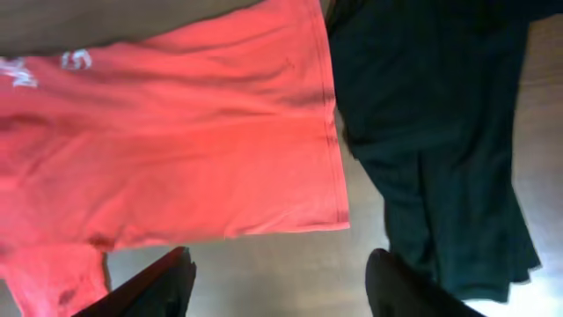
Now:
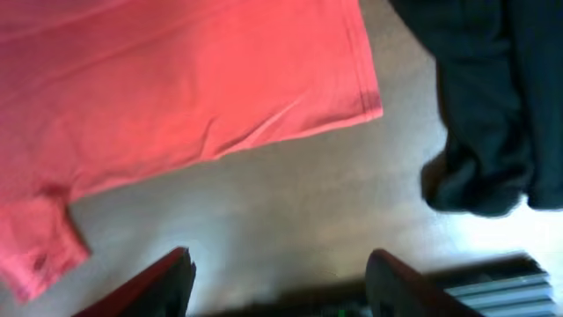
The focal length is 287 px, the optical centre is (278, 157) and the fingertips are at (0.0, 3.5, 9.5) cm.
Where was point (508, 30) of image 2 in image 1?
[422, 191]
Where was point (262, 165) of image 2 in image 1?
[265, 246]
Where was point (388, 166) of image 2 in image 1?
[351, 260]
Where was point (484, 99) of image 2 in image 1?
[410, 228]
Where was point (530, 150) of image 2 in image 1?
[435, 263]
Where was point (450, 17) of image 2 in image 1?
[392, 177]
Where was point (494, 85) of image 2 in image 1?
[415, 221]
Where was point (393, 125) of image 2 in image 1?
[356, 234]
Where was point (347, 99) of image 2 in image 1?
[328, 212]
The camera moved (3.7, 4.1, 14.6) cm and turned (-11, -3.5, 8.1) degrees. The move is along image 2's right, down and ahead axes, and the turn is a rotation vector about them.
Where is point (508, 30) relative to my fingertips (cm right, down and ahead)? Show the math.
In image 1: (422, 191)
Lens distortion: small
Corrected for the turn = (422, 191) rotated by (11, 3.5, -8.1) degrees = (445, 113)
Parallax in y = 113 − 30 = 83 px
Pixels from centre = 113 − 157 = -44 px
Depth = (focal length × move down − pixels from centre × move ahead) / parallax = (287 × 4.1 − (-44) × 14.6) / 83 = (1176.7 − (-642.4)) / 83 = 1819.1 / 83 = 21.9 cm
Right of the camera ≈ 17.8 cm
Down from the camera ≈ -9.9 cm
Offset = (right, down, depth) − fingertips = (17.8, -9.9, 21.9) − (0.0, 3.5, 9.5) = (17.8, -13.4, 12.4) cm
Between the fingers? no
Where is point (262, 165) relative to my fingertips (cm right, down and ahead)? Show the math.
In image 1: (265, 246)
Lens distortion: small
Corrected for the turn = (265, 246) rotated by (11, 3.5, -8.1) degrees = (291, 188)
Parallax in x = 291 − 262 = 29 px
Pixels from centre = 291 − 278 = 13 px
Depth = (focal length × move right − pixels from centre × move ahead) / parallax = (287 × 3.7 − 13 × 14.6) / 29 = (1061.9 − 189.8) / 29 = 872.1 / 29 = 30.1 cm
Right of the camera = (x − centre x) × depth / focal length = (262 − 278) × 30.1 / 287 = -1.7 cm
Down from the camera = (y − centre y) × depth / focal length = (165 − 157) × 30.1 / 287 = 0.8 cm
Offset = (right, down, depth) − fingertips = (-1.7, 0.8, 30.1) − (0.0, 3.5, 9.5) = (-1.7, -2.7, 20.6) cm
Between the fingers? no
